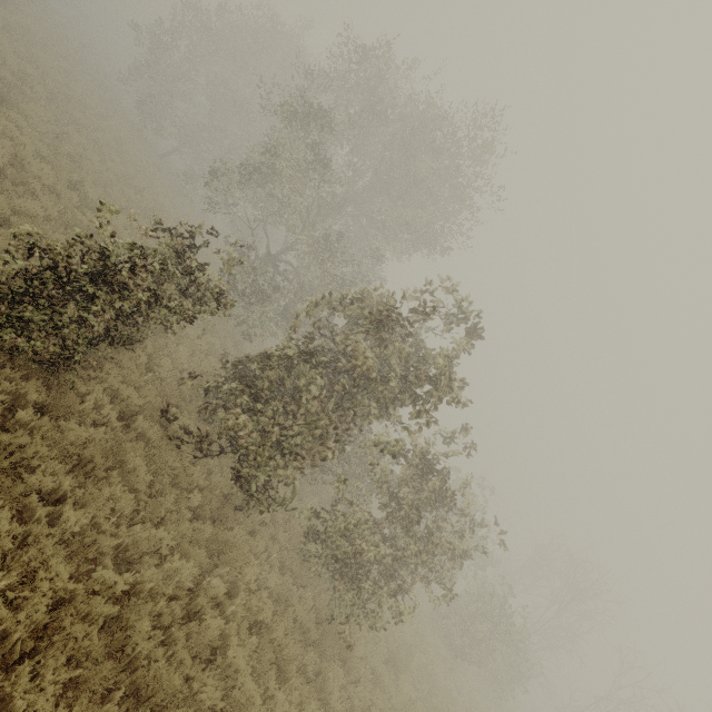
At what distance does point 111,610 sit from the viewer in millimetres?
4836

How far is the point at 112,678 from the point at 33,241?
5.81 meters

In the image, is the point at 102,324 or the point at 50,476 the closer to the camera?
the point at 50,476

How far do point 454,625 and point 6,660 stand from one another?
20234 mm

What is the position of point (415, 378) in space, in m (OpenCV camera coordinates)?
(1.24, 0.47, 7.41)

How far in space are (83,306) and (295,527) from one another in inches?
353

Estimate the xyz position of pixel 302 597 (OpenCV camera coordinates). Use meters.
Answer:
(-1.47, 6.57, 9.67)

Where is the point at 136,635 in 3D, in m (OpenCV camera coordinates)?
(-2.99, 3.81, 4.85)

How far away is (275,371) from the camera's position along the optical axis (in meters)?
8.45

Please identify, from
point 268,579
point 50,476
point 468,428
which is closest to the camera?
point 50,476

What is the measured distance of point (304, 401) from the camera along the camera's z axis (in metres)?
7.34

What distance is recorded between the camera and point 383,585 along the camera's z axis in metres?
8.73

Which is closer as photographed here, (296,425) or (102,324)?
(102,324)

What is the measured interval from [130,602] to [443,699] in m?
14.9

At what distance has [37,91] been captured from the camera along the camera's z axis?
1456 cm

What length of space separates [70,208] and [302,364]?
366 inches

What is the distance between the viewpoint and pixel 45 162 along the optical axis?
11.3 metres

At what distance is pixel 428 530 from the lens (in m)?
9.27

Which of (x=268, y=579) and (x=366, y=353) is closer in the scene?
(x=366, y=353)

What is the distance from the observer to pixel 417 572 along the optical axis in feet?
32.7

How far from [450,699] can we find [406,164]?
2400 centimetres

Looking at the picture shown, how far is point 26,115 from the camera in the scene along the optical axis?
40.0 ft

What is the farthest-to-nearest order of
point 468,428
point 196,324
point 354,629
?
1. point 196,324
2. point 354,629
3. point 468,428
